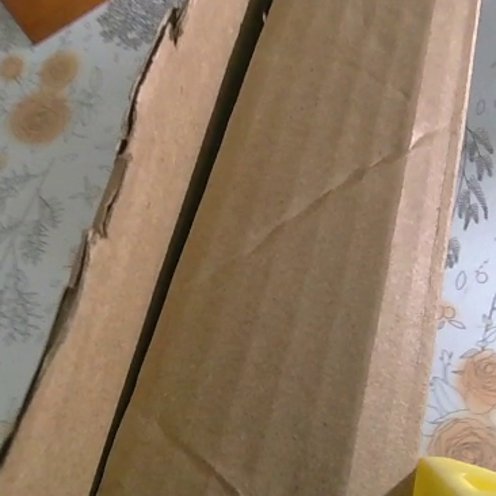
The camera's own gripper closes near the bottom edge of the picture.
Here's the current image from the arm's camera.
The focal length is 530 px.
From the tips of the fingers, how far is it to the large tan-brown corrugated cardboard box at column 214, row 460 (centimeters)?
1.0 centimeters.
